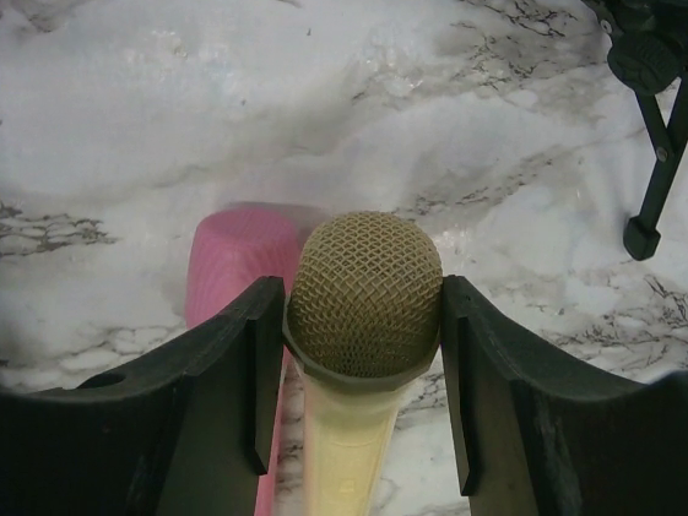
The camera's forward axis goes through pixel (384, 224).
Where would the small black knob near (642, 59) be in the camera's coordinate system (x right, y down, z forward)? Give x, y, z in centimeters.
8.1, -5.2, 15.1
